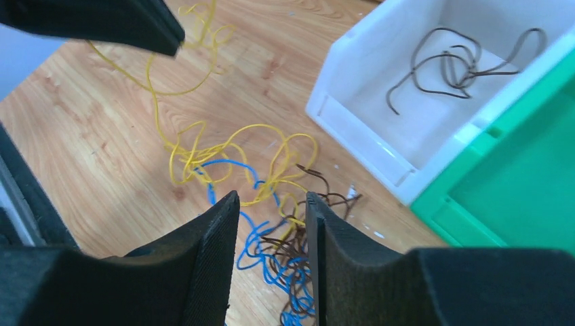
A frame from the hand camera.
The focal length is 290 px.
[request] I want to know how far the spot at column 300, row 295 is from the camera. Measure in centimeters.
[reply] Approximately 24.1 cm
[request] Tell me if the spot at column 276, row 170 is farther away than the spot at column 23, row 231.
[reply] No
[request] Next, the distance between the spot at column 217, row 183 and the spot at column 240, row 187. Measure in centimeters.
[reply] Approximately 2.5 cm
